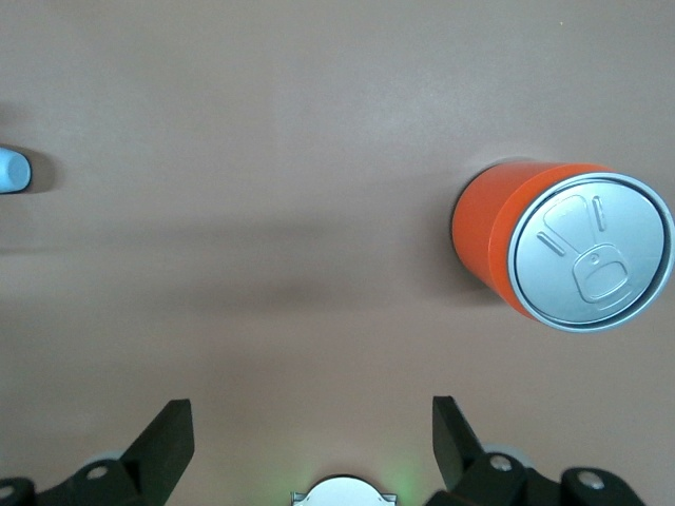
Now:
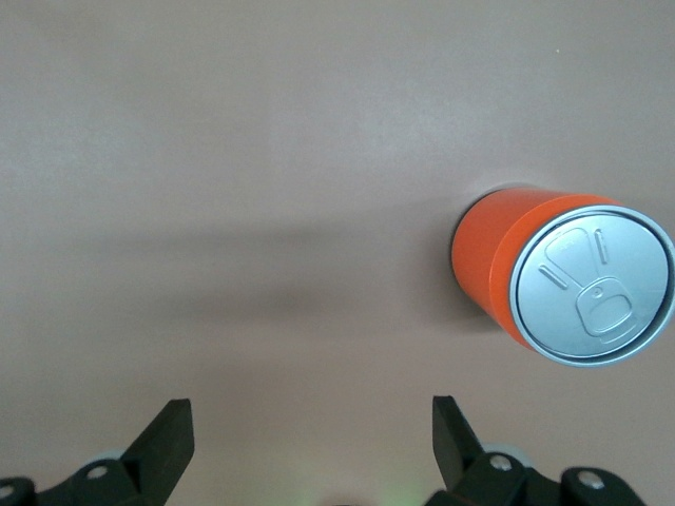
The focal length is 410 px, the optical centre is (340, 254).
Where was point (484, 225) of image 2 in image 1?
[484, 196]
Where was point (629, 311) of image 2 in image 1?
[624, 277]
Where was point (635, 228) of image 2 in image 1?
[632, 195]
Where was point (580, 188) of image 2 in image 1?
[581, 162]
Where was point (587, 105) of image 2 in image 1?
[590, 79]
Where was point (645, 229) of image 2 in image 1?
[643, 196]
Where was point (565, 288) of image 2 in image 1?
[563, 254]
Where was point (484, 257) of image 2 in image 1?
[484, 227]
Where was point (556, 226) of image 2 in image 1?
[554, 193]
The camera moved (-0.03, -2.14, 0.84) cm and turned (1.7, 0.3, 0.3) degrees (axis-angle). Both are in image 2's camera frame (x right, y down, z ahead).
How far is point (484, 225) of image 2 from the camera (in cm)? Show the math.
Same point in image 1: (484, 196)
Lens distortion: small
With the camera's turn undone = (484, 196) rotated by (-1.7, -0.3, -0.3) degrees = (481, 208)
Disparity in y = 208 − 225 = -17 px
Pixels from centre = 208 − 254 = -46 px
Depth = (focal length × move down − pixels from centre × move ahead) ÷ disparity = (410 × (-2.14) − (-46) × 0.84) ÷ (-17) = (-877.4 − (-38.64)) ÷ (-17) = -838.76 ÷ (-17) = 49.3 cm
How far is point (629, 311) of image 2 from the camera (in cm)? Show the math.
Same point in image 1: (624, 277)
Lens distortion: small
With the camera's turn undone = (624, 277) rotated by (-1.7, -0.3, -0.3) degrees = (622, 288)
Disparity in y = 288 − 311 = -23 px
Pixels from centre = 288 − 254 = 34 px
Depth = (focal length × move down − pixels from centre × move ahead) ÷ disparity = (410 × (-2.14) − 34 × 0.84) ÷ (-23) = (-877.4 − 28.56) ÷ (-23) = -905.96 ÷ (-23) = 39.4 cm
